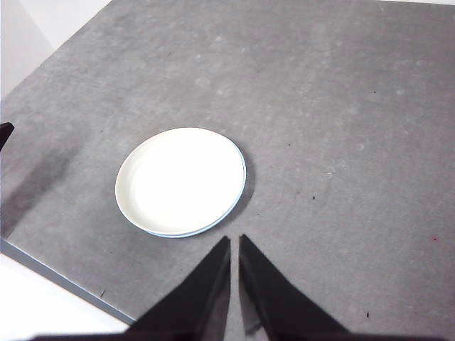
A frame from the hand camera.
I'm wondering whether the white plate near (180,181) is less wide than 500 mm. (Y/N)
Y
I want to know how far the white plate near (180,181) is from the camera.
519 mm
